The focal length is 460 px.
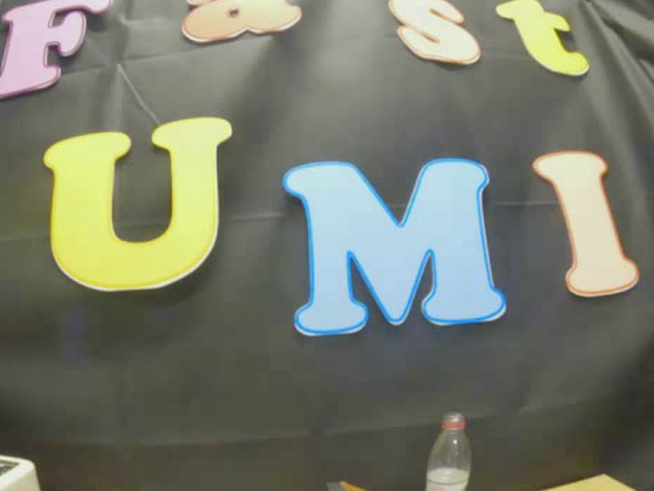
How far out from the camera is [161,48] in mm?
831

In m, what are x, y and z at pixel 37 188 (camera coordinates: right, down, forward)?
(-0.517, -0.136, 0.701)

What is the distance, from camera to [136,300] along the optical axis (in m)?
0.680

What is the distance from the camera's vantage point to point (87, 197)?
707mm

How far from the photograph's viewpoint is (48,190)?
2.302ft

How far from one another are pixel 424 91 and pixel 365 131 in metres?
0.180

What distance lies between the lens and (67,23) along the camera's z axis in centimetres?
84.0

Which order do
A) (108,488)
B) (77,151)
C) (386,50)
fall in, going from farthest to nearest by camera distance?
(386,50)
(77,151)
(108,488)

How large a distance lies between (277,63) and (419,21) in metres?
0.376

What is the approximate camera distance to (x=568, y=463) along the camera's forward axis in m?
0.673

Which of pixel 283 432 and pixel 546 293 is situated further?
pixel 546 293

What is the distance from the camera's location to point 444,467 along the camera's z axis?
21.68 inches

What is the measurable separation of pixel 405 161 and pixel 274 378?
481 millimetres

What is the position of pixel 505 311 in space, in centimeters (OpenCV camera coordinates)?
(31.6, 11.6, 73.8)

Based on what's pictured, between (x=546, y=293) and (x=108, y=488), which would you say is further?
(x=546, y=293)

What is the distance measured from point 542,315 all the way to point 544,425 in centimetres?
21.6

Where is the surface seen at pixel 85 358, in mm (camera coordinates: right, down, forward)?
(-394, 210, 648)

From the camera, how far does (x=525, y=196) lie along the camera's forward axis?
80.5 centimetres

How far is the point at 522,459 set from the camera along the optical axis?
26.45 inches

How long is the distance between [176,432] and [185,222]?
40.0 cm

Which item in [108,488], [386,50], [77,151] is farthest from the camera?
[386,50]

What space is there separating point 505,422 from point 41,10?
57.23 inches
